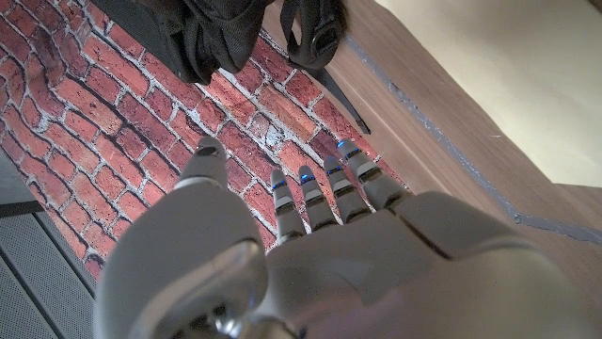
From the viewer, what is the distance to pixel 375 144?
1.497ft

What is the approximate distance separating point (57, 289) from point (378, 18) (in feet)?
5.919

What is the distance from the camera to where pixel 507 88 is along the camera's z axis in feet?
0.438

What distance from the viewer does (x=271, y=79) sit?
1.795 feet

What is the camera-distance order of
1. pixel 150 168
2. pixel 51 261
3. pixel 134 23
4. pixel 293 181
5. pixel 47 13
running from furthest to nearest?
1. pixel 51 261
2. pixel 47 13
3. pixel 150 168
4. pixel 293 181
5. pixel 134 23

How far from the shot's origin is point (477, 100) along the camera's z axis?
0.159 m

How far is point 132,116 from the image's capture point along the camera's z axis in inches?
23.43

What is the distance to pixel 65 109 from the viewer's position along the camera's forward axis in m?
0.600

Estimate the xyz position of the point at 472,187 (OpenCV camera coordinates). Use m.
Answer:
(0.216, 0.015, 0.256)

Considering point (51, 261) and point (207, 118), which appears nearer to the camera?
point (207, 118)

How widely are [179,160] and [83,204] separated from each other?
335 mm

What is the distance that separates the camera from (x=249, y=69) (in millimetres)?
551

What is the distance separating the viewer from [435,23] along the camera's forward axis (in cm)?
14.2

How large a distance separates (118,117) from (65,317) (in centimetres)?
118.7

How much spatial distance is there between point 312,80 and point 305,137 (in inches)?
5.10

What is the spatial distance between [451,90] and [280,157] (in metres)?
0.408

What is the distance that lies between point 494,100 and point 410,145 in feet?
0.565

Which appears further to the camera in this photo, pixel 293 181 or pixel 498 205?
pixel 293 181

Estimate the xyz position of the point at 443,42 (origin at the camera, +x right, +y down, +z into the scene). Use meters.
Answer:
(0.104, -0.085, 0.147)

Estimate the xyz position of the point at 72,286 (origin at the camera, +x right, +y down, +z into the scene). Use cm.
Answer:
(-126.5, 58.2, 118.3)

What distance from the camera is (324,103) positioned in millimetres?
526

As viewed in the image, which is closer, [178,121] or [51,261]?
[178,121]

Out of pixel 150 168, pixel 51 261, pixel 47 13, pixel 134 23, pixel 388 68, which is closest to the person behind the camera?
pixel 388 68
